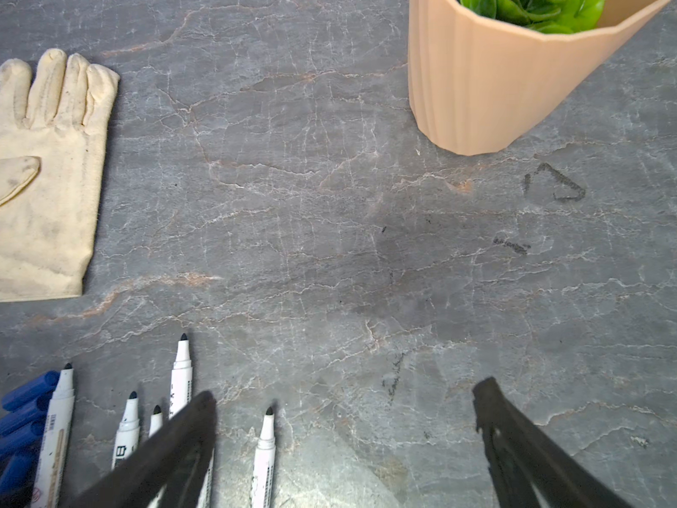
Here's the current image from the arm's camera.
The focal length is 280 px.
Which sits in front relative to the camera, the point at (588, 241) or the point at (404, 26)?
point at (588, 241)
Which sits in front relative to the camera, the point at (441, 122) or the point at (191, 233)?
point at (441, 122)
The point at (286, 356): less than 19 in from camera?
yes
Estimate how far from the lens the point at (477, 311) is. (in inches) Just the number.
8.5
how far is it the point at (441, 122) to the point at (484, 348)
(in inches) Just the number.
6.4
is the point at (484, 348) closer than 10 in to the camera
yes
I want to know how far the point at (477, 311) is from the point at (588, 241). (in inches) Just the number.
4.1
